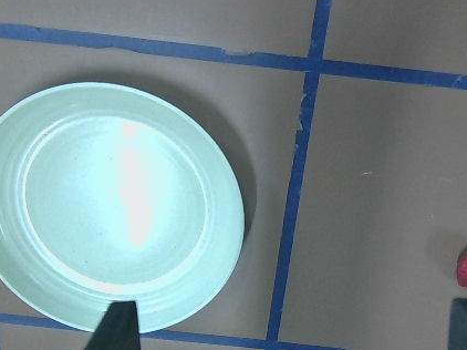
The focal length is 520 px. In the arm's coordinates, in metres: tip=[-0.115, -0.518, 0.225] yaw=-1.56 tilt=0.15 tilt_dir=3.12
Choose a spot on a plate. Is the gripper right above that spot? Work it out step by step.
Plate: pixel (105, 199)
Spot straight below the gripper: (278, 131)
Error right in the picture ≈ -0.130 m
Error up in the picture ≈ -0.049 m
Picture right, in the arm's axes = (cos(yaw), sin(yaw)) = (cos(-1.56), sin(-1.56)) = (0.011, -1.000)
Picture up, in the arm's axes = (-sin(yaw), cos(yaw)) = (1.000, 0.011)
Move = error right × picture right + error up × picture up = -0.130 × (0.011, -1.000) + (-0.049) × (1.000, 0.011) = (-0.050, 0.129) m
New position = tip + move = (-0.115, -0.518) + (-0.050, 0.129) = (-0.165, -0.389) m
Length of the move = √((-0.050)² + 0.129²) = 0.138 m
Lined up (within 0.02 m)? 0.138 ≥ 0.02, so no
